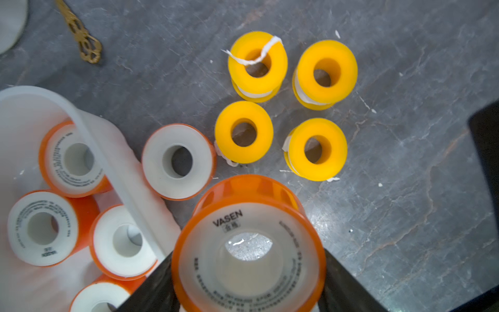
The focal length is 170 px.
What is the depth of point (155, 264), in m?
0.174
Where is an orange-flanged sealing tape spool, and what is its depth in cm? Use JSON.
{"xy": [203, 265], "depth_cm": 7.6}
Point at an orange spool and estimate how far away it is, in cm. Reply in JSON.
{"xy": [65, 155], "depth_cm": 17.4}
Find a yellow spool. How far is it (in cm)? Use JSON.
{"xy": [321, 129], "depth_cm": 17.2}
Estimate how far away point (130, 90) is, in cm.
19.7
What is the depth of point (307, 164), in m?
0.173
